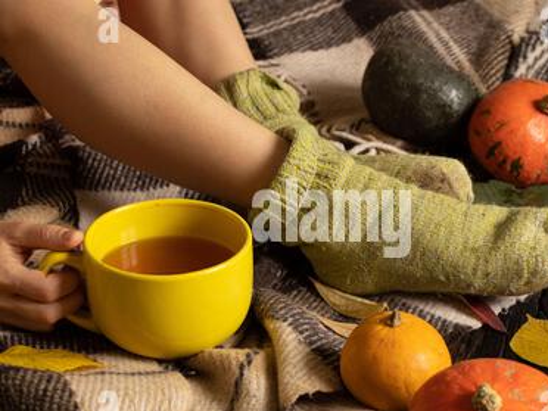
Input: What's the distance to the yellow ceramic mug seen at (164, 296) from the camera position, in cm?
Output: About 103.3 cm.
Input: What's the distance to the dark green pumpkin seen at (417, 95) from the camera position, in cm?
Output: About 136.4 cm.
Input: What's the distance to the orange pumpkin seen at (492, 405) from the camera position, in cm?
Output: About 94.7 cm.
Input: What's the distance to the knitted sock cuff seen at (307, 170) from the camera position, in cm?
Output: About 115.4 cm.
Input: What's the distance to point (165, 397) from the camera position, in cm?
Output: About 104.4 cm.
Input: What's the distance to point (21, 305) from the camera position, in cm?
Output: About 109.2 cm.
